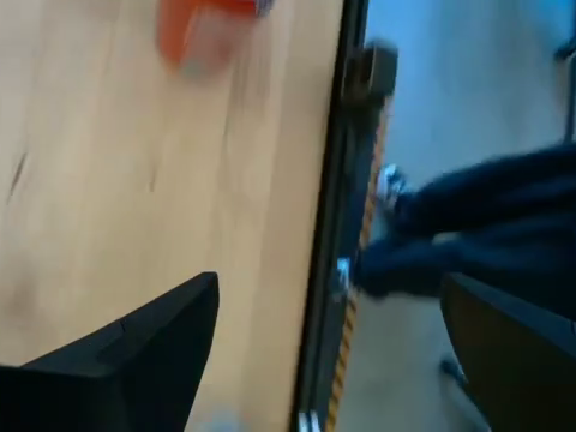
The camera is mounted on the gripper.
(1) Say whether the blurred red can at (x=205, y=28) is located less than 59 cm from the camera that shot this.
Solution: Yep
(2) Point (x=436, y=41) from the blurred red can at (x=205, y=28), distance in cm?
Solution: Approx. 152.9 cm
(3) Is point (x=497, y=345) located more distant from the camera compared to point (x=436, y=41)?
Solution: Nope
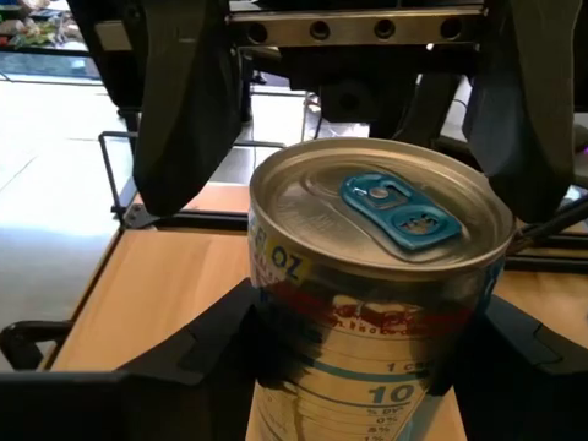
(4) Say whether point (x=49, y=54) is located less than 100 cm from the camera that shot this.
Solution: Nope
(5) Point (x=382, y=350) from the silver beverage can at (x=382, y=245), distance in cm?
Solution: Approx. 2.1 cm
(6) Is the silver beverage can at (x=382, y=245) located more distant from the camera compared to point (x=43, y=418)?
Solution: Yep
